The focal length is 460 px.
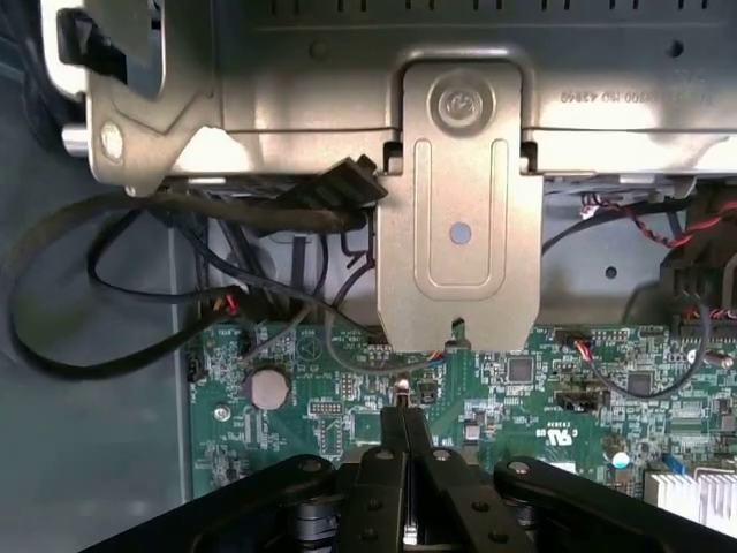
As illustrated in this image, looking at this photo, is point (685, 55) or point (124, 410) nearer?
point (685, 55)

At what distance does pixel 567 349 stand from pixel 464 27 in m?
0.156

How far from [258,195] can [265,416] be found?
0.379 feet

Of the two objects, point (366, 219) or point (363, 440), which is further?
point (363, 440)

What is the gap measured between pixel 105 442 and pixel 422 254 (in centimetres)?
14.4

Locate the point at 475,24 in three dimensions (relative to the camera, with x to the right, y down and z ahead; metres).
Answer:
(0.030, -0.073, 0.128)

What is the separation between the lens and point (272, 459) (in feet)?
0.748

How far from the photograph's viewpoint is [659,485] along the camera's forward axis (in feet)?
0.707

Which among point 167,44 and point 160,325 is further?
point 160,325

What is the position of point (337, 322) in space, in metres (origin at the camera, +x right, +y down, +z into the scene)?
(-0.015, 0.020, 0.224)

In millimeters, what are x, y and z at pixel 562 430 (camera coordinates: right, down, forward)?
(96, 74, 223)

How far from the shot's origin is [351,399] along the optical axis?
0.735 feet

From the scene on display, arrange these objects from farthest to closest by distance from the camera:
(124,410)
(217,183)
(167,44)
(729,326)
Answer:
(729,326) > (124,410) > (217,183) > (167,44)

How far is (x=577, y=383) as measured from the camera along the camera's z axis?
0.724 ft

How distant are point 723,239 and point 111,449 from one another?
0.235m

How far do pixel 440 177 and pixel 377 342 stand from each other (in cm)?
10.8

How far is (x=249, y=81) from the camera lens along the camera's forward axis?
13.2 cm

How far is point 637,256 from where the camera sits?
8.98 inches

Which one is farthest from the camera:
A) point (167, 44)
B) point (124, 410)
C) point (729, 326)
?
point (729, 326)

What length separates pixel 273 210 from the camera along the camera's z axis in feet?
0.420

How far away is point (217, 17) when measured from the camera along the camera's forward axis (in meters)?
0.130

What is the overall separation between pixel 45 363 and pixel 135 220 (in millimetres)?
73

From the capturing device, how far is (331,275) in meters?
0.232
